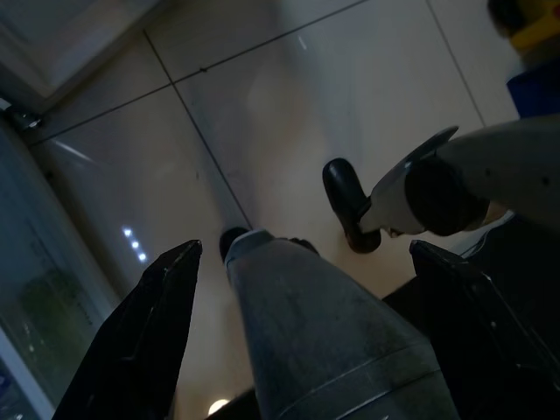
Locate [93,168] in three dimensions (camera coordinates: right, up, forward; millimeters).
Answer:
(-309, 72, 572)

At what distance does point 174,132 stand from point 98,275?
0.266 m

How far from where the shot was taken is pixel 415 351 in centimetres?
11.4

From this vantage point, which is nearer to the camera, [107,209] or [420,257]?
[420,257]

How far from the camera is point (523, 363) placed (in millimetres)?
64

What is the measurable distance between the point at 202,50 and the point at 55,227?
0.383 m

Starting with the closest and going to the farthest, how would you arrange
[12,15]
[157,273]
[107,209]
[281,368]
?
[157,273], [281,368], [12,15], [107,209]

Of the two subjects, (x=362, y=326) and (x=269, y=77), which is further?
(x=269, y=77)

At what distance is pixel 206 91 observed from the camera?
623 millimetres

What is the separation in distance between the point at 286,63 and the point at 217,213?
311 millimetres

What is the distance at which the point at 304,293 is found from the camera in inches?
6.10

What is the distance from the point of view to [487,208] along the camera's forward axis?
0.999 ft

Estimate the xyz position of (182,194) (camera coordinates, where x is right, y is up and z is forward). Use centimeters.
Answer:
(-17.2, 3.0, 61.1)

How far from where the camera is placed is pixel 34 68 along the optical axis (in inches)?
17.84

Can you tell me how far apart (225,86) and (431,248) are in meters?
0.599

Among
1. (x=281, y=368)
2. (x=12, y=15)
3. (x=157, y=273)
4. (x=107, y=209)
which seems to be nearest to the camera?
(x=157, y=273)

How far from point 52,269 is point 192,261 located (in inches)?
17.13

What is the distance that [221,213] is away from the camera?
24.69 inches

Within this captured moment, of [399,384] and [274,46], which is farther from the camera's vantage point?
[274,46]

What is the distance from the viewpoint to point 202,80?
622 millimetres

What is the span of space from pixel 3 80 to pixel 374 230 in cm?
56.8

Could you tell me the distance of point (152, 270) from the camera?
0.089m

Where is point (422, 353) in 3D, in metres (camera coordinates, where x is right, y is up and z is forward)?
(0.046, -0.046, 0.113)
